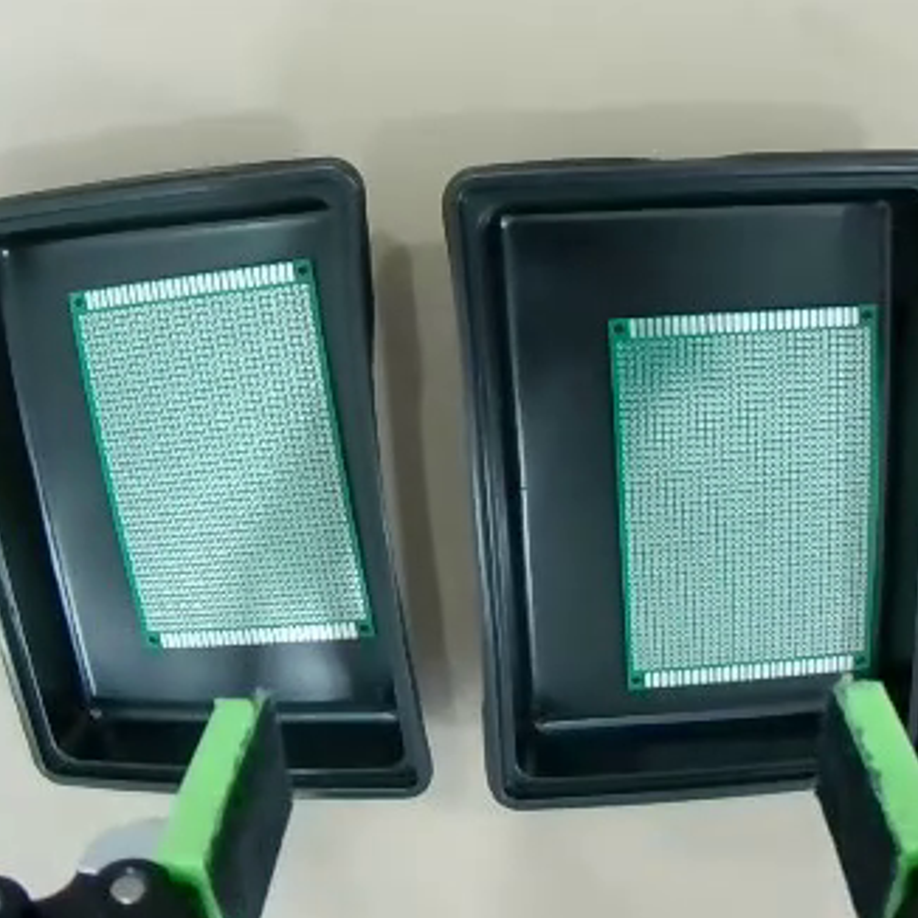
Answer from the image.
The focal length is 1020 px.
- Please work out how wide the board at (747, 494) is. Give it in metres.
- That'd be about 0.08 metres.
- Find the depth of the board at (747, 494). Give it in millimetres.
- Its depth is about 303 millimetres.
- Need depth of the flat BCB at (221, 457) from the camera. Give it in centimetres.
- 30 centimetres, roughly.
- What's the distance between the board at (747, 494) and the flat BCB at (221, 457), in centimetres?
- Best guess: 16 centimetres.
